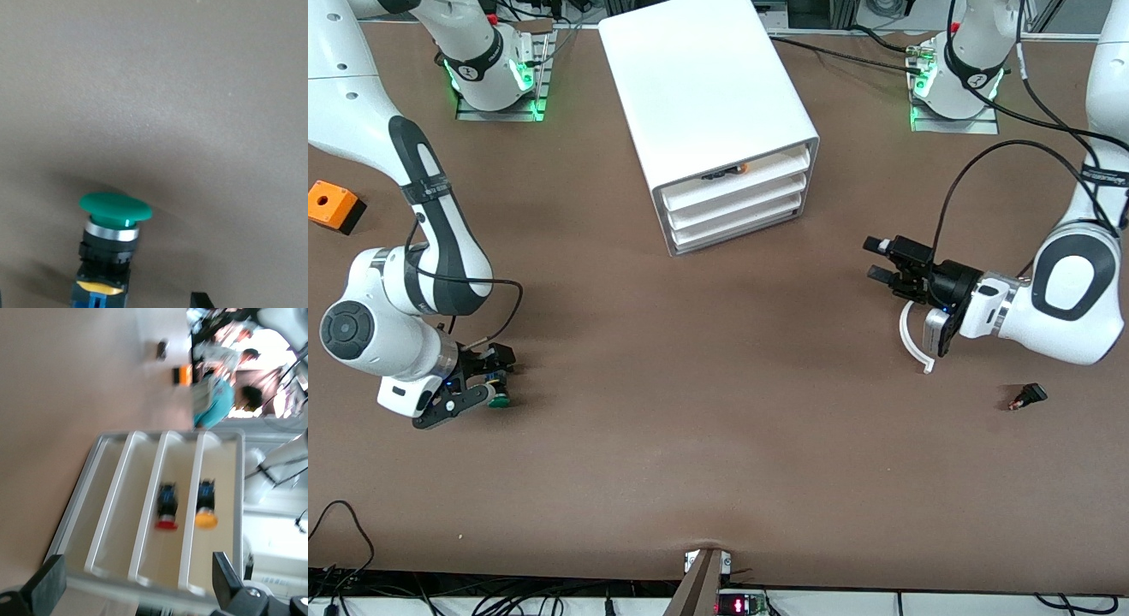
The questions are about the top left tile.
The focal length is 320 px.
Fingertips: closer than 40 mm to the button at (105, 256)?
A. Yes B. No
A
